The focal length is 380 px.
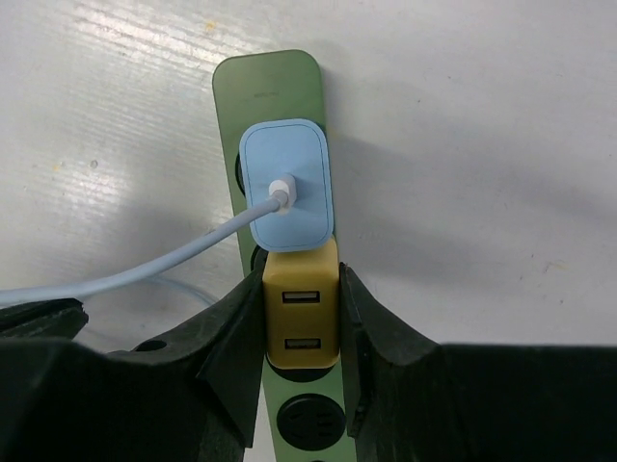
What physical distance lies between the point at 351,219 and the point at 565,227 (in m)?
0.105

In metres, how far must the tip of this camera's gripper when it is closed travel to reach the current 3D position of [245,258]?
0.029

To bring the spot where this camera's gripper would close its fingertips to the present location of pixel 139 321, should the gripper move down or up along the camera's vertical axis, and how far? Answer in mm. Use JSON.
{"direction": "down", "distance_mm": 33}

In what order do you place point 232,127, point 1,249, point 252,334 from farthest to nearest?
point 1,249 > point 232,127 > point 252,334

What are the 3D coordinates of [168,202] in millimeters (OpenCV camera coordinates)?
(-72, -13, 185)

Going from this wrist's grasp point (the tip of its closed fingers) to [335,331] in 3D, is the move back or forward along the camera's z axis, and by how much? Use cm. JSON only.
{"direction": "back", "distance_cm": 6.5}

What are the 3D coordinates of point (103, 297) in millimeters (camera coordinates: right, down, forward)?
(-115, 37, 203)

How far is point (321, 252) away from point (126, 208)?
0.387 ft

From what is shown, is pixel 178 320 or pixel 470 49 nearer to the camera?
pixel 470 49

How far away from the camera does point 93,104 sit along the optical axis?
17.1cm

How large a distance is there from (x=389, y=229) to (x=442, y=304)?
0.168ft

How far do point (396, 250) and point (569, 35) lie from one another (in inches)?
4.66

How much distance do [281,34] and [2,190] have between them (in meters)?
0.157

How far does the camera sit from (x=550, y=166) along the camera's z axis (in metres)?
0.175

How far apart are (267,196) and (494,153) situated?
118 mm

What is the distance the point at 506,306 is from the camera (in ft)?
0.649

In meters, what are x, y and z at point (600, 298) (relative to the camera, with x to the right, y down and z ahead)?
(0.148, 0.037, 0.195)

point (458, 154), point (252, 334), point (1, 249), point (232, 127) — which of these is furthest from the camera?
point (1, 249)

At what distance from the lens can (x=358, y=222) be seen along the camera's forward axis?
18.6 centimetres

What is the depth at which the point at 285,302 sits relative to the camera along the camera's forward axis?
0.342ft

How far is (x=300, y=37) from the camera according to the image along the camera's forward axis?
160 millimetres

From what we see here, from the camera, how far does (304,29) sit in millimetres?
159

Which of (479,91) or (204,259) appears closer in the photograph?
(479,91)

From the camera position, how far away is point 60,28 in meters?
0.162

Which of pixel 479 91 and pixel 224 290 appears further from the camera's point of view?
pixel 224 290

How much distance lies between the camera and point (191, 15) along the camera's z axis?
0.159m

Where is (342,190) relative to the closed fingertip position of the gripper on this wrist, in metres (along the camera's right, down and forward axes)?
(0.018, -0.037, 0.032)
